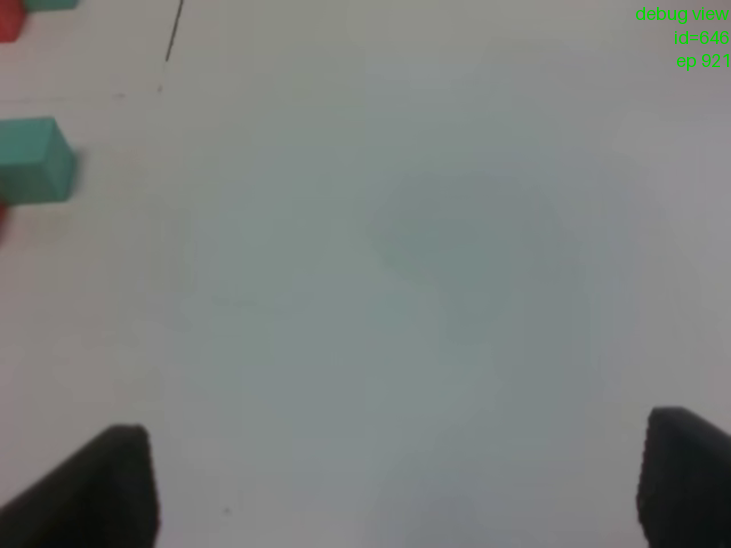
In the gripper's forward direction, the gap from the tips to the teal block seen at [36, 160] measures 0.341 m.
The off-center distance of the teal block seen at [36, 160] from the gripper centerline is 0.199 m to the left.
